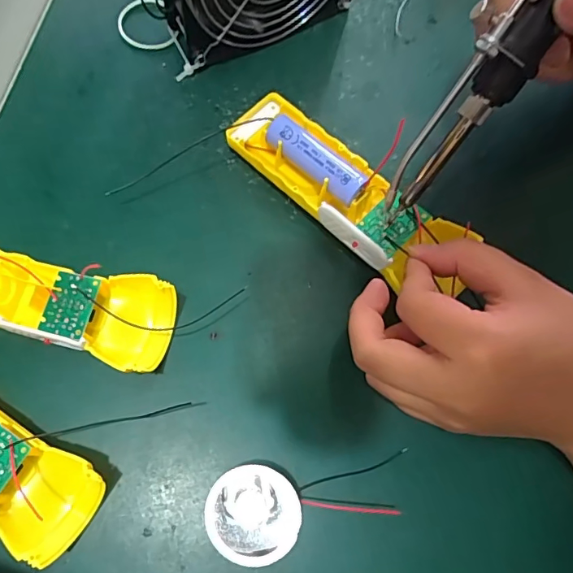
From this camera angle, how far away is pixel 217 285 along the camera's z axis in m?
0.273

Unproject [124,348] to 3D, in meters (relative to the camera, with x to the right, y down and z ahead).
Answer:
(-0.090, 0.035, 0.242)

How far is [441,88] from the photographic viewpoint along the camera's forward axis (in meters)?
0.333

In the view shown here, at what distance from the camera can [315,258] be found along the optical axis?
0.931 ft

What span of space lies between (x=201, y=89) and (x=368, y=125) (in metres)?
0.112

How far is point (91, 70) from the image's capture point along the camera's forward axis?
31.5cm

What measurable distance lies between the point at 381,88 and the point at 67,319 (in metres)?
0.248

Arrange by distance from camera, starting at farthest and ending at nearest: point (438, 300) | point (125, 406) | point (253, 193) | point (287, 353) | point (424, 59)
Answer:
point (424, 59), point (253, 193), point (287, 353), point (125, 406), point (438, 300)

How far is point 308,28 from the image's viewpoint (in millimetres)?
341

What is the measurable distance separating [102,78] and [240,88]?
3.64 inches

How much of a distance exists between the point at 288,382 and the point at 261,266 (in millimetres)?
71

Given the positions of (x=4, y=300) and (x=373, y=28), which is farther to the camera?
(x=373, y=28)

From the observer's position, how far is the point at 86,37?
325 millimetres

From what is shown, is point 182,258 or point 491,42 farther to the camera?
point 182,258

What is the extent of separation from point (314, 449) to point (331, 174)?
0.152 metres

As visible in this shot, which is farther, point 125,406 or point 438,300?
point 125,406

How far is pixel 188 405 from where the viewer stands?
0.247 m

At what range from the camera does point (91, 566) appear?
20.9cm

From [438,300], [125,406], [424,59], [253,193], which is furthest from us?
[424,59]

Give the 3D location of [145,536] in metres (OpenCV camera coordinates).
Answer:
(-0.074, 0.132, 0.218)

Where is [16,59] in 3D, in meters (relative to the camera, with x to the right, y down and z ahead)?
(-0.185, -0.152, 0.314)

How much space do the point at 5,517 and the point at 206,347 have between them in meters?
0.136

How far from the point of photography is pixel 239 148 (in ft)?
0.963
